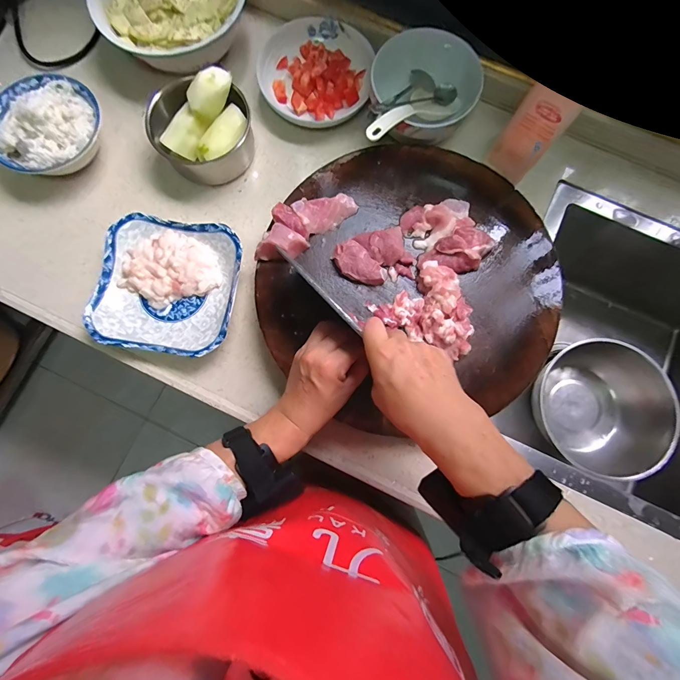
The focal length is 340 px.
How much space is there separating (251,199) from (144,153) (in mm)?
179

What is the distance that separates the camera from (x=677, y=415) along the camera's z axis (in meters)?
0.558

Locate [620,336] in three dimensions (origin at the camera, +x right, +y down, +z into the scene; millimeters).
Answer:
(543, -6, 657)

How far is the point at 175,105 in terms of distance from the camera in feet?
1.545

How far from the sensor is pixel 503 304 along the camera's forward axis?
432 millimetres

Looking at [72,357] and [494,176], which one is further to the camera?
[72,357]

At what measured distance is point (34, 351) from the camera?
1221 mm

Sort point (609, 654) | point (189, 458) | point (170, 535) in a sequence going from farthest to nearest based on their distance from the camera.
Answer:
1. point (189, 458)
2. point (170, 535)
3. point (609, 654)

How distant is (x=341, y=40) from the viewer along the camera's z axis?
527 millimetres

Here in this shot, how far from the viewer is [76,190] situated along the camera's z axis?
1.669 feet

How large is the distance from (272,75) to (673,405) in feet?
2.730

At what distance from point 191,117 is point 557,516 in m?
0.595

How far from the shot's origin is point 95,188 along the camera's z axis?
1.665ft

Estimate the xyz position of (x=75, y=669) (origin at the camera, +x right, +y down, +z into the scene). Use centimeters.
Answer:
(-10.4, 13.0, 13.4)

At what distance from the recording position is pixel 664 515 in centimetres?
43.8

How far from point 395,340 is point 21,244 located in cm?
58.5

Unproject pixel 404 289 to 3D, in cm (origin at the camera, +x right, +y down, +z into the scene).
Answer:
(8.2, -6.4, 42.7)

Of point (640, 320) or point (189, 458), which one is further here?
point (640, 320)

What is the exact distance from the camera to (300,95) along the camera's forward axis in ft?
1.675

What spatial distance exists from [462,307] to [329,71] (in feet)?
1.352

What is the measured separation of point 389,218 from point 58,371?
142.2 cm

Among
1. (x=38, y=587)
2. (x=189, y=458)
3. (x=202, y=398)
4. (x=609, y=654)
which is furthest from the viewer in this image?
(x=202, y=398)

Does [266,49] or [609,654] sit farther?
[266,49]
